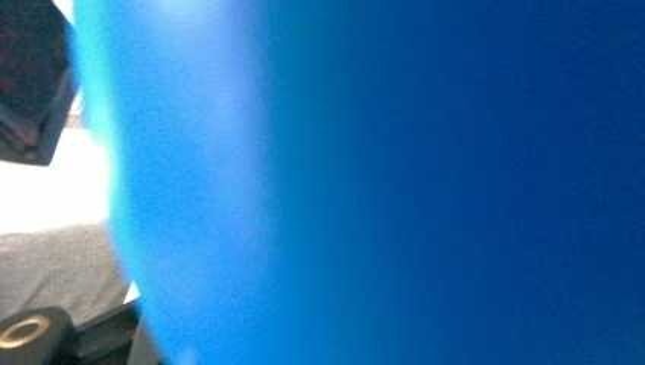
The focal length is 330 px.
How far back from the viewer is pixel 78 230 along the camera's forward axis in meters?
0.362

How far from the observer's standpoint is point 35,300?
1.055 ft

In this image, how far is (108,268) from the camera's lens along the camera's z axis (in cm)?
35.2

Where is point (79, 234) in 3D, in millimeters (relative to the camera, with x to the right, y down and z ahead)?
(-265, 57, 359)

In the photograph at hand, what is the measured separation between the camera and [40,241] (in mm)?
344

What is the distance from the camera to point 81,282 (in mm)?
339

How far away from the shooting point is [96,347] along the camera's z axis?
0.222ft

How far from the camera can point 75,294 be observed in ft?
1.097

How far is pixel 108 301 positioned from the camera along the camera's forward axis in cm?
34.4

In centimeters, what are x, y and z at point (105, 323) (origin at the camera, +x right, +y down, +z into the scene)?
(-4.7, 3.0, 7.1)

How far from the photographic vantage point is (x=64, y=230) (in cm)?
35.8
